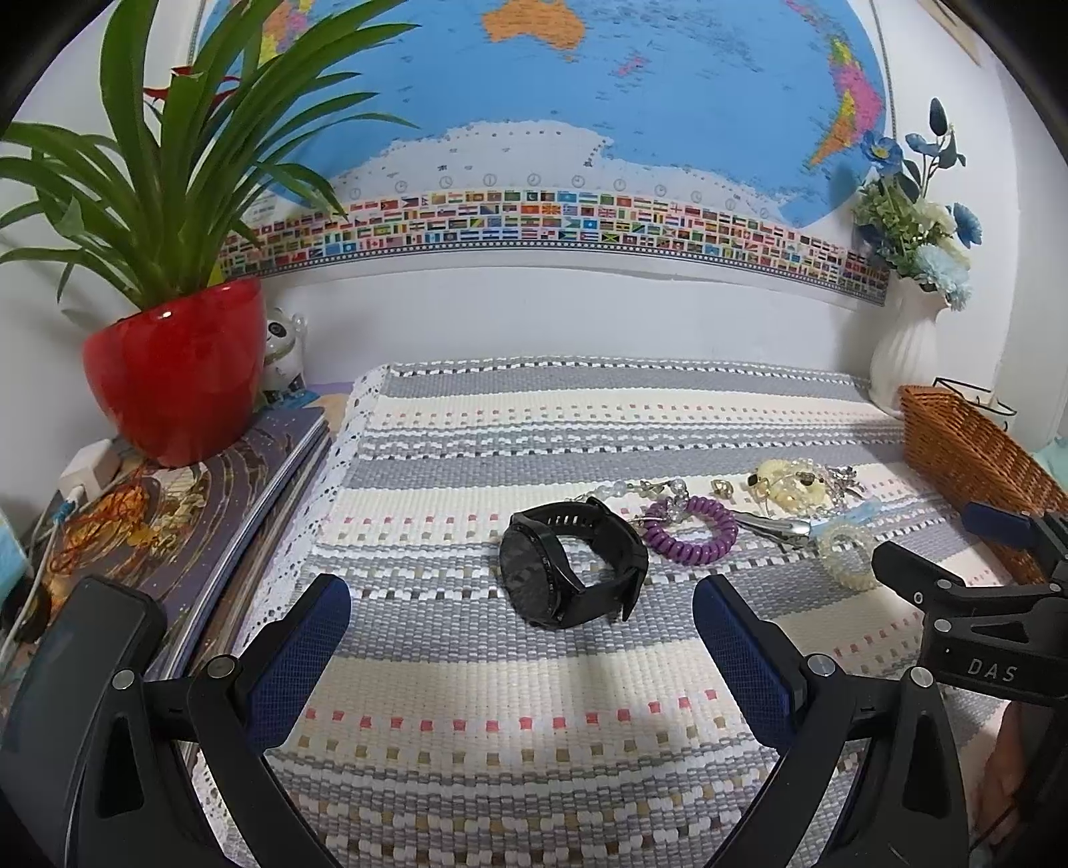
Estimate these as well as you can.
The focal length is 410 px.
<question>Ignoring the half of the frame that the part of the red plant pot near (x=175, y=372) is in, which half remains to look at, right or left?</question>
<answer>Right</answer>
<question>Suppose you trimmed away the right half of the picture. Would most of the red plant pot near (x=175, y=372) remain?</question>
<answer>Yes</answer>
